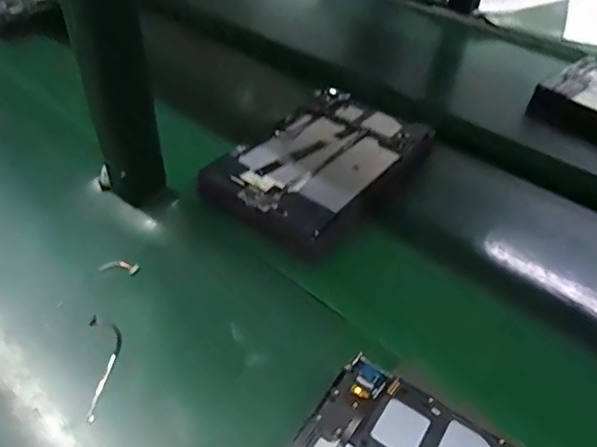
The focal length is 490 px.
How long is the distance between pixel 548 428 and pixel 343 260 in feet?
0.76

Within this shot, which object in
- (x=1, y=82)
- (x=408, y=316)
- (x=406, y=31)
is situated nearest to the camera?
(x=408, y=316)

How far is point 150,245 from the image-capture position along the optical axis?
0.46 m

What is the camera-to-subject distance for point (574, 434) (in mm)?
441

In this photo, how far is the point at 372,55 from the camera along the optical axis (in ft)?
4.34

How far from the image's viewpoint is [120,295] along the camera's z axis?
41.4 centimetres

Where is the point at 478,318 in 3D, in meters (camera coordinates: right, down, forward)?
(0.173, 0.092, 0.486)

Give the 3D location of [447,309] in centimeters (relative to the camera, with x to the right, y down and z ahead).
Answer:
(14.4, 8.3, 48.9)

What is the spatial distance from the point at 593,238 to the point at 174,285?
1.320ft

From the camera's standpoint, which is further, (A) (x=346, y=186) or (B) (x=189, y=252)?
(A) (x=346, y=186)

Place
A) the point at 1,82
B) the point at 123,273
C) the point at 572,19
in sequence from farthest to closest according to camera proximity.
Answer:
the point at 572,19 → the point at 1,82 → the point at 123,273

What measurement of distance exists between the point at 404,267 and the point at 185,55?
0.66 meters

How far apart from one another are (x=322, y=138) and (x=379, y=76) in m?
0.86

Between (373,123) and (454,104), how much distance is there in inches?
15.30

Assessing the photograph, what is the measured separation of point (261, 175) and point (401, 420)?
0.910 feet

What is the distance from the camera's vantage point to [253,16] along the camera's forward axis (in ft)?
4.51

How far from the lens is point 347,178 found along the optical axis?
1.683 feet

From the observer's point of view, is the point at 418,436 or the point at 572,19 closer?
the point at 418,436

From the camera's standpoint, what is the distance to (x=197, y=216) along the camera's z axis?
0.47 meters

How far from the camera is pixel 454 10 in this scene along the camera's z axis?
828 millimetres

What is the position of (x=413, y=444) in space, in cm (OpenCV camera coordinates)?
(7.2, 13.9, 31.4)

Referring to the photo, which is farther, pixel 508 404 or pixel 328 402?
pixel 508 404

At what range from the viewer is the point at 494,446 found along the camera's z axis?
1.037 ft
